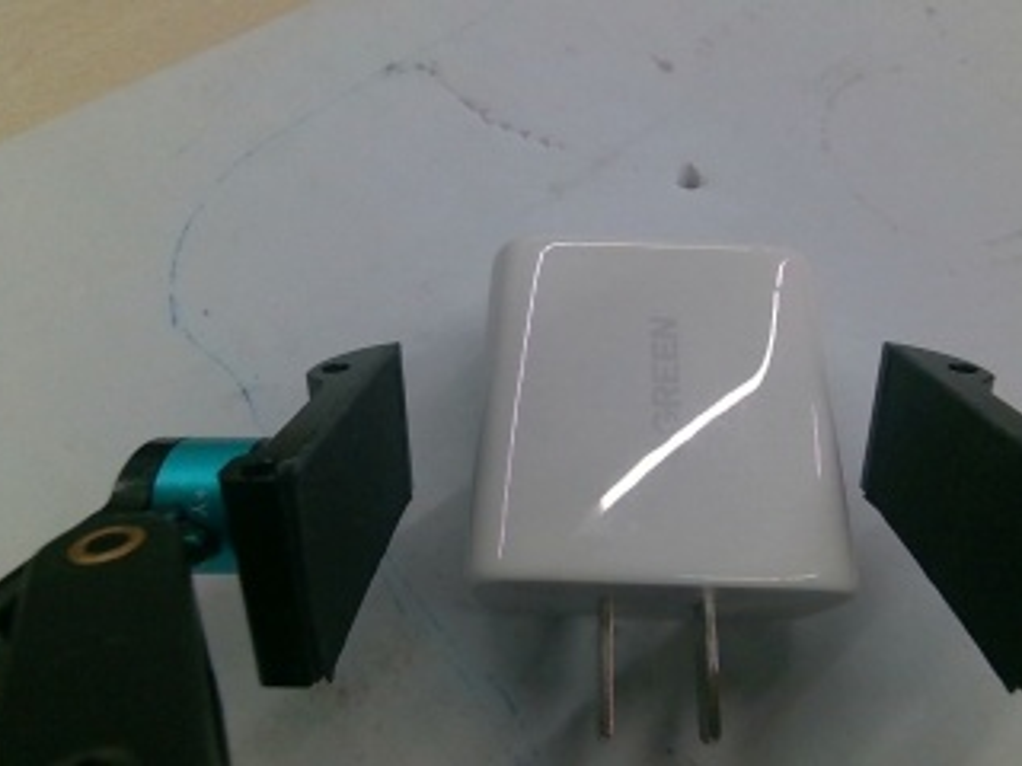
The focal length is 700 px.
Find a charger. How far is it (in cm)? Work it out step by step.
Position in the image: (659, 509)
Edges: (476, 485), (840, 497)
Apparent size = sqrt((840 - 476)^2 + (497 - 485)^2) = 364 px
Actual size ≈ 4.5 cm
Distance from the camera = focal length * actual size / apparent size = 700 * 4.5 / 364 = 8.7 cm
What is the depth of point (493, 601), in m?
0.088
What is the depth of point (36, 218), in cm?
12.9
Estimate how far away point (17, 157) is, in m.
0.135
